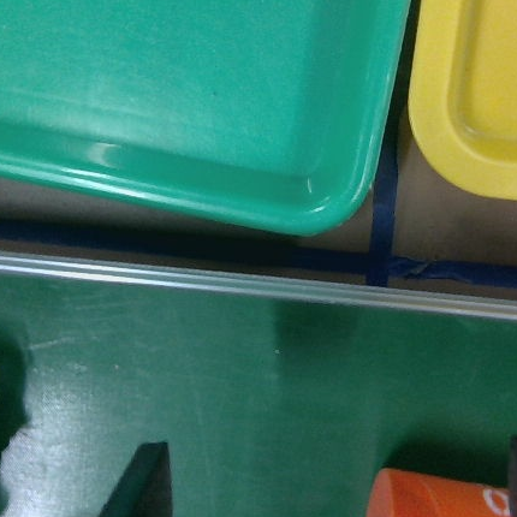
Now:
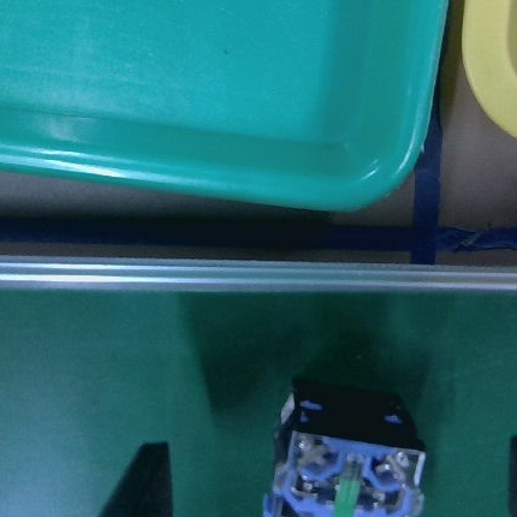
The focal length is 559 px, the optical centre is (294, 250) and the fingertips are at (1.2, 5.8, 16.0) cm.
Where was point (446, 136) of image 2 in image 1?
[402, 177]
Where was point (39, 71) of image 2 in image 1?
[58, 99]
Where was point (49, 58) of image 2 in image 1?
[68, 89]
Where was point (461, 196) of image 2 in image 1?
[412, 230]
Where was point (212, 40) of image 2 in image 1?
[203, 82]
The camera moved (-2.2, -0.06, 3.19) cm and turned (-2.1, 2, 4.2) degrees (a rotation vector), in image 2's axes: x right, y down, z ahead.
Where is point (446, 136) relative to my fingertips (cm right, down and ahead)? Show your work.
Same point in image 1: (402, 177)
Lens distortion: small
Corrected for the turn = (402, 177) rotated by (2.1, -2, -4.2) degrees = (376, 150)
Shift in x = 376 − 446 = -70 px
Pixels from centre = 376 − 294 = 82 px
Depth = (focal length × move right − pixels from centre × move ahead) / shift = (559 × (-2.2) − 82 × 3.19) / (-70) = (-1229.8 − 261.58) / (-70) = -1491.38 / (-70) = 21.3 cm
Right of the camera = (x − centre x) × depth / focal length = (446 − 294) × 21.3 / 559 = 5.8 cm
Down from the camera = (y − centre y) × depth / focal length = (136 − 250) × 21.3 / 559 = -4.3 cm
Offset = (right, down, depth) − fingertips = (5.8, -4.3, 21.3) − (1.2, 5.8, 16.0) = (4.6, -10.1, 5.3) cm
If I closed now, would that point be between the fingertips? no
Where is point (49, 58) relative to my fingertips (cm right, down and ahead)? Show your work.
Same point in image 1: (68, 89)
Lens distortion: small
Corrected for the turn = (68, 89) rotated by (2.1, -2, -4.2) degrees = (30, 82)
Shift in y = 82 − 58 = 24 px
Pixels from centre = 82 − 250 = -168 px
Depth = (focal length × move down − pixels from centre × move ahead) / shift = (559 × (-0.06) − (-168) × 3.19) / 24 = (-33.54 − (-535.92)) / 24 = 502.38 / 24 = 20.9 cm
Right of the camera = (x − centre x) × depth / focal length = (49 − 294) × 20.9 / 559 = -9.2 cm
Down from the camera = (y − centre y) × depth / focal length = (58 − 250) × 20.9 / 559 = -7.2 cm
Offset = (right, down, depth) − fingertips = (-9.2, -7.2, 20.9) − (1.2, 5.8, 16.0) = (-10.4, -13.0, 4.9) cm
If I closed now, would that point be between the fingertips? no
